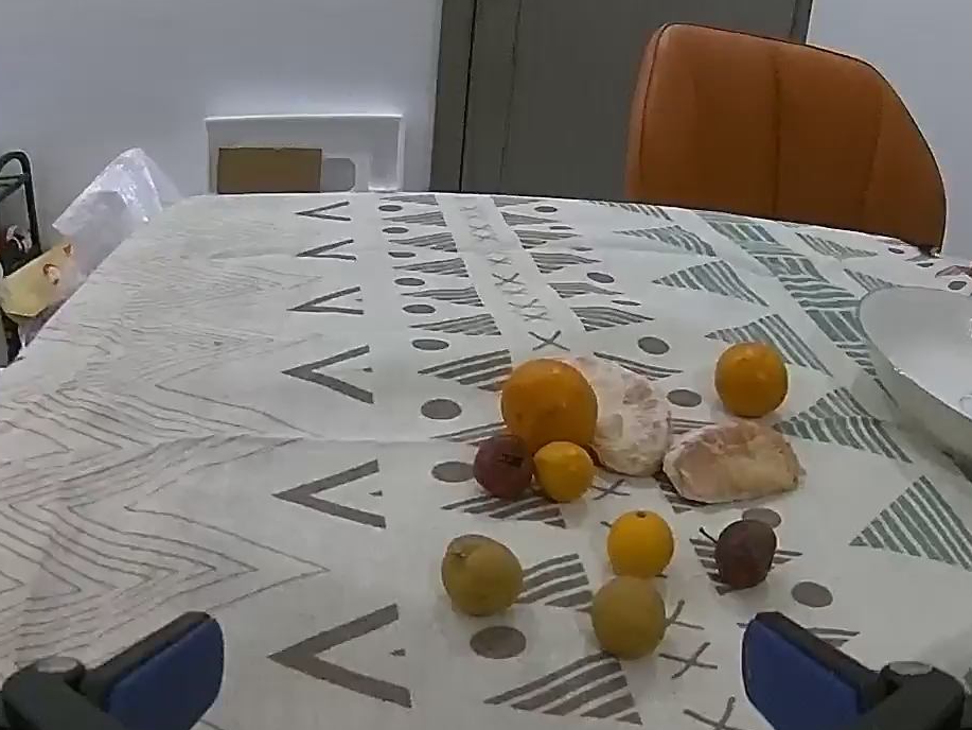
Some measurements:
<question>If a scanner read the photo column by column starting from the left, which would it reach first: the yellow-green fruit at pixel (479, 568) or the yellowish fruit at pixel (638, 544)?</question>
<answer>the yellow-green fruit</answer>
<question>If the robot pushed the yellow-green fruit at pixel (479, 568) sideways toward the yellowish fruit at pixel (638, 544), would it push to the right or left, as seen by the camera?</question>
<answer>right</answer>
